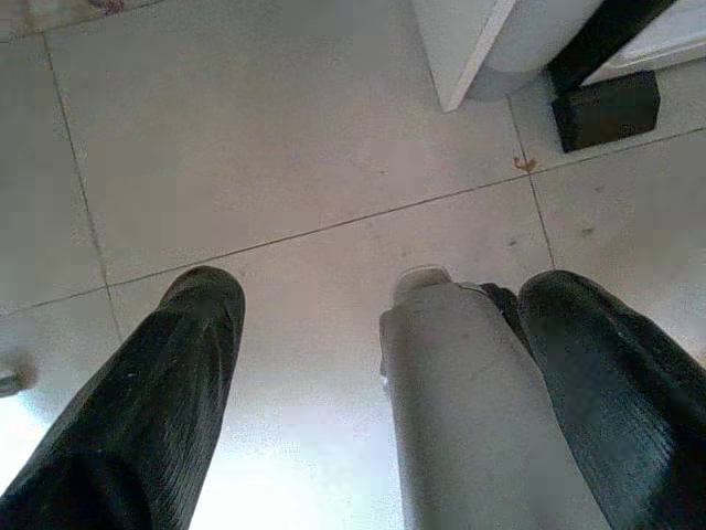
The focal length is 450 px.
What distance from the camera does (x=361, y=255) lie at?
60.9cm

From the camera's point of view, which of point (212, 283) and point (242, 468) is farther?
point (242, 468)

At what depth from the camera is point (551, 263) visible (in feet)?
1.980

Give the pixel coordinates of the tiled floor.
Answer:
[276, 144]

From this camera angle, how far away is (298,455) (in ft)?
2.006

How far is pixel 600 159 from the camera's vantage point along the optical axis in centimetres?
59.3

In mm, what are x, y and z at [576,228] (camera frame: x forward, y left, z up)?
(599, -292, 46)

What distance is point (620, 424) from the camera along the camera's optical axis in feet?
0.224

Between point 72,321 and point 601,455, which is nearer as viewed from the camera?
point 601,455

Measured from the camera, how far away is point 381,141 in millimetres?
607

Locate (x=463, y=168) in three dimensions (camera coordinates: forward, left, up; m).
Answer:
(0.604, -0.143, 0.126)

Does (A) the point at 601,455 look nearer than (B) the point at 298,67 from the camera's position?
Yes

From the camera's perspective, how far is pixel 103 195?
24.30 inches

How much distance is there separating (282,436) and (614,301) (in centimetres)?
59.5

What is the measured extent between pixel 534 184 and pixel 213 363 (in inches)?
23.42

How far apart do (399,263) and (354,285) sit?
0.068 metres

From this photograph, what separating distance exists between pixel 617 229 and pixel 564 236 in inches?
2.73

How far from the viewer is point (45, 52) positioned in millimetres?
620
